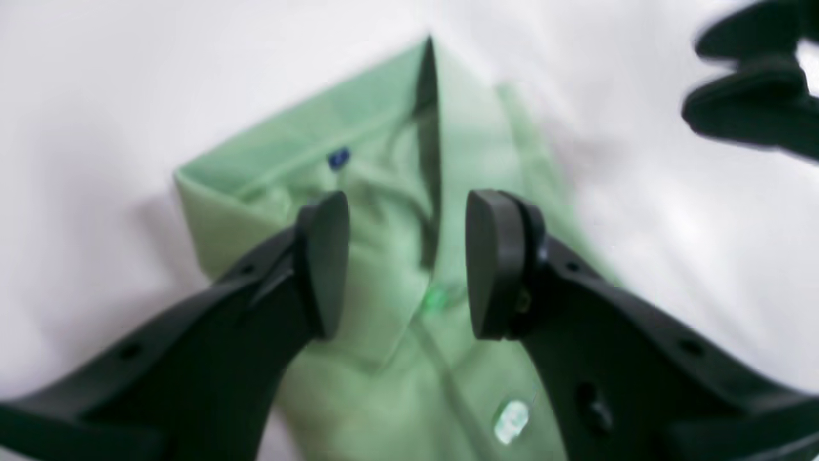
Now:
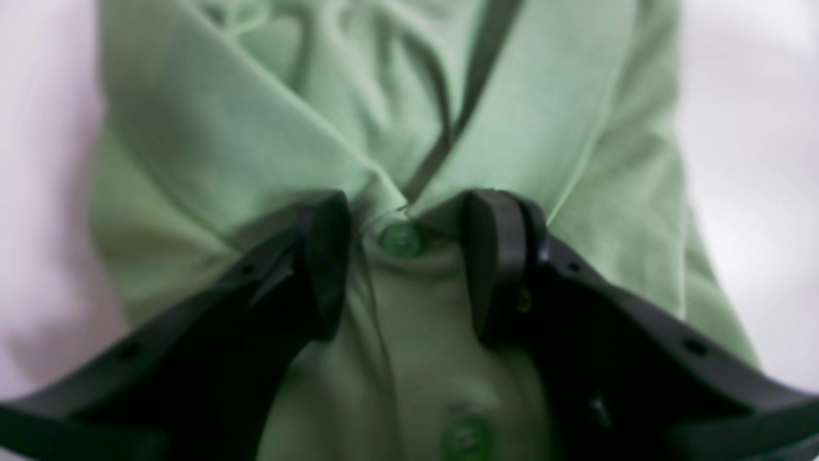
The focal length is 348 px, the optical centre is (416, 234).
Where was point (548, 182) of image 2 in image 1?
[398, 276]
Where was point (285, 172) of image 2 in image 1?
hidden
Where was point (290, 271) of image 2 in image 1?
on the gripper
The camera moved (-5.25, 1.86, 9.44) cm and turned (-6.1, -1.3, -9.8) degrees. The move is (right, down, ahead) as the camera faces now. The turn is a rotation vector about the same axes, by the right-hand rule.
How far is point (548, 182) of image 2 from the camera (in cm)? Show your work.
In image 1: (398, 276)
Lens distortion: small
With the camera's turn undone = (398, 276) rotated by (6.1, 1.3, 9.8) degrees = (402, 236)
Disparity in x = 402 - 548 = -146 px
Pixels from centre = 402 - 416 = -14 px
Depth = (focal length · move right - pixels from centre · move ahead) / disparity = (348 · (-5.25) - (-14) · 9.44) / (-146) = (-1827 - (-132.16)) / (-146) = -1694.84 / (-146) = 11.6 cm
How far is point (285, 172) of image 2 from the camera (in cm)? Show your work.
In image 1: hidden, so can't triangulate
Depth ≈ 11.2 cm
